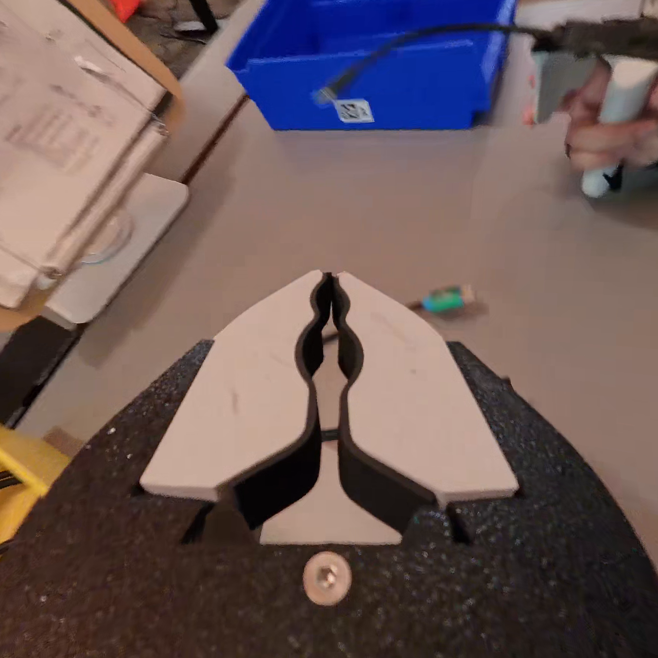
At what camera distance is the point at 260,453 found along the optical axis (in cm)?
7.0

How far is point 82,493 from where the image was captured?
0.06m

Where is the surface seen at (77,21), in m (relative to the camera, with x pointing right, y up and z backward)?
(-0.252, 0.309, -0.377)

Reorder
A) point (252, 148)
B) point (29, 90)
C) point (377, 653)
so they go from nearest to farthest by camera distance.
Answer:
1. point (377, 653)
2. point (29, 90)
3. point (252, 148)

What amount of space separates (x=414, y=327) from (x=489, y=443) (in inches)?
1.40

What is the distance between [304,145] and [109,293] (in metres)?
0.31

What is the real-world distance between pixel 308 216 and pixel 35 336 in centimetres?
37.4

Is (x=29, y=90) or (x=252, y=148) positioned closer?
(x=29, y=90)

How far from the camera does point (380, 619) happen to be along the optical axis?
0.05m

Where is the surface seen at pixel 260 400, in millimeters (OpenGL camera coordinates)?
(-14, -14, -79)

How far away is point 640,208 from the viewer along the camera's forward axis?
33.1 cm

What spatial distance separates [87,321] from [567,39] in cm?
51.7

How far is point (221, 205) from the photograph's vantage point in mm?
493

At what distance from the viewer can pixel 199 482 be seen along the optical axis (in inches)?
2.57

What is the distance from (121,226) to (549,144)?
52.1 cm

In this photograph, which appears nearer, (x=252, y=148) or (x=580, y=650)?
(x=580, y=650)

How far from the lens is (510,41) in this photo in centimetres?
46.0

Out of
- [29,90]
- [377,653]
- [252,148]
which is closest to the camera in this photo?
[377,653]

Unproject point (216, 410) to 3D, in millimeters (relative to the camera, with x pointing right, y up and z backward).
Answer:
(-22, -15, -77)

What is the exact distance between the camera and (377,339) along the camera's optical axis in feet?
0.31

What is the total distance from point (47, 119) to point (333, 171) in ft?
0.95

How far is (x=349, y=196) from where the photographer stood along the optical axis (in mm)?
435
